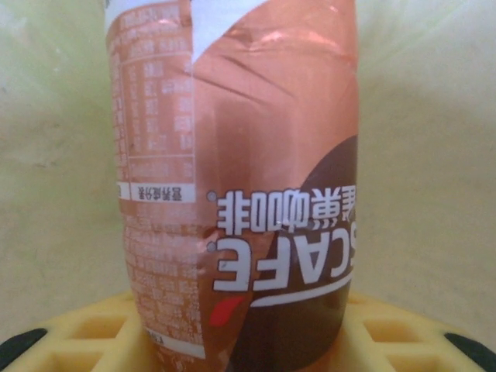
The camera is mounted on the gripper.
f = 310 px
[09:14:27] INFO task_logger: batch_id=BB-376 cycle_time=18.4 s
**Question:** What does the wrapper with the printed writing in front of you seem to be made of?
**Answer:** It seems to be made of thin, shiny plastic film.

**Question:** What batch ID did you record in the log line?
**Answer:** The batch ID recorded is BB-376.

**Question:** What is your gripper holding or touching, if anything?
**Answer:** It appears to be holding an upside-down Nescafé coffee bottle between its yellow fingers.

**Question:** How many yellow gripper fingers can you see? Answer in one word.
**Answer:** Two

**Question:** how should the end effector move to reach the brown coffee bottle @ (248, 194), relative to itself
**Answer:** right: 0.0 cm; up: 4.7 cm; back: 2.0 cm

